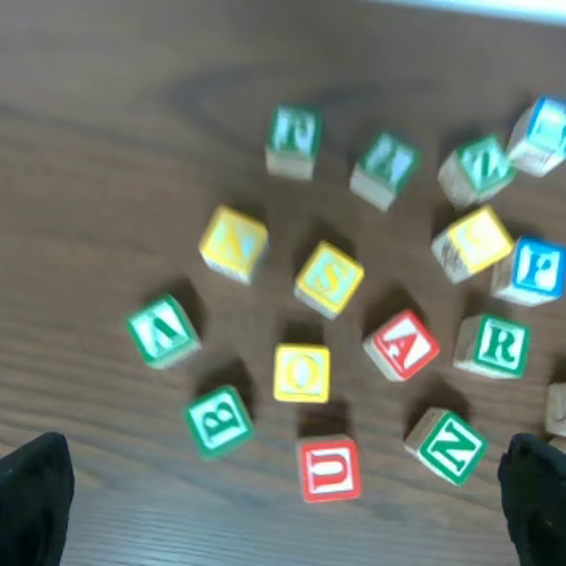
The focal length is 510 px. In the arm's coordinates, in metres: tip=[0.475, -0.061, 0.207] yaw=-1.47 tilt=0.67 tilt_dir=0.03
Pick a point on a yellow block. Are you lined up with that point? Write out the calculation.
Yellow block: at (301, 360)
Where the gripper would land, going straight down: (259, 415)
Error right in the picture ≈ 0.022 m
Error up in the picture ≈ 0.031 m
Picture right, in the arm's axes = (cos(yaw), sin(yaw)) = (cos(-1.47), sin(-1.47)) = (0.101, -0.995)
Picture up, in the arm's axes = (-sin(yaw), cos(yaw)) = (0.995, 0.101)
Move = error right · picture right + error up · picture up = 0.022 · (0.101, -0.995) + 0.031 · (0.995, 0.101) = (0.033, -0.019) m
Goal = tip + move = (0.475, -0.061) + (0.033, -0.019) = (0.508, -0.080) m
Distance to move = √(0.033² + (-0.019)²) = 0.038 m
Lined up (within 0.02 m)? 0.038 ≥ 0.02, so no
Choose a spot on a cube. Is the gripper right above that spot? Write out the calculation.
Cube: at (401, 346)
Where the gripper would land, going straight down: (259, 415)
Error right in the picture ≈ 0.079 m
Error up in the picture ≈ 0.039 m
Picture right, in the arm's axes = (cos(yaw), sin(yaw)) = (cos(-1.47), sin(-1.47)) = (0.101, -0.995)
Picture up, in the arm's axes = (-sin(yaw), cos(yaw)) = (0.995, 0.101)
Move = error right · picture right + error up · picture up = 0.079 · (0.101, -0.995) + 0.039 · (0.995, 0.101) = (0.047, -0.075) m
Goal = tip + move = (0.475, -0.061) + (0.047, -0.075) = (0.522, -0.136) m
Distance to move = √(0.047² + (-0.075)²) = 0.089 m
Lined up (within 0.02 m)? 0.089 ≥ 0.02, so no
